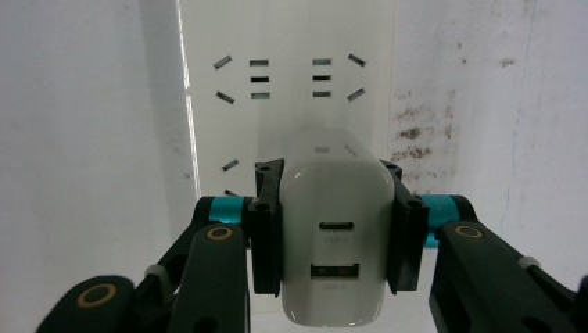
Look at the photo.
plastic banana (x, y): Not found.
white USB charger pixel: (x=337, y=232)
